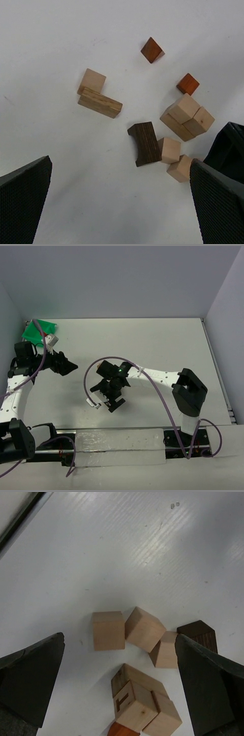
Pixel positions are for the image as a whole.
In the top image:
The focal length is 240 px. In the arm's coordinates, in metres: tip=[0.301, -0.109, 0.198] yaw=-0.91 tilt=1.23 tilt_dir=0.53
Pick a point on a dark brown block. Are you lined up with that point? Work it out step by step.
Dark brown block: pixel (144, 143)
Where the gripper would land, going straight down: (74, 190)
Error right in the image ≈ 0.089 m
Error up in the image ≈ 0.066 m
Image right, in the arm's axes = (cos(yaw), sin(yaw)) = (cos(-0.91), sin(-0.91)) = (0.614, -0.790)
Image up, in the arm's axes = (-sin(yaw), cos(yaw)) = (0.790, 0.614)
Move = error right · image right + error up · image up = 0.089 · (0.614, -0.790) + 0.066 · (0.790, 0.614) = (0.107, -0.030) m
New position = tip + move = (0.301, -0.109) + (0.107, -0.030) = (0.408, -0.139) m
Length of the move = √(0.107² + (-0.030)²) = 0.111 m
Lined up (within 0.02 m)? 0.111 ≥ 0.02, so no
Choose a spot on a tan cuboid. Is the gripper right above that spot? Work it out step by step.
Tan cuboid: pixel (100, 102)
Where the gripper would land, going straight down: (74, 190)
Error right in the image ≈ 0.022 m
Error up in the image ≈ 0.117 m
Image right, in the arm's axes = (cos(yaw), sin(yaw)) = (cos(-0.91), sin(-0.91)) = (0.614, -0.790)
Image up, in the arm's axes = (-sin(yaw), cos(yaw)) = (0.790, 0.614)
Move = error right · image right + error up · image up = 0.022 · (0.614, -0.790) + 0.117 · (0.790, 0.614) = (0.106, 0.054) m
New position = tip + move = (0.301, -0.109) + (0.106, 0.054) = (0.407, -0.055) m
Length of the move = √(0.106² + 0.054²) = 0.119 m
Lined up (within 0.02 m)? 0.119 ≥ 0.02, so no
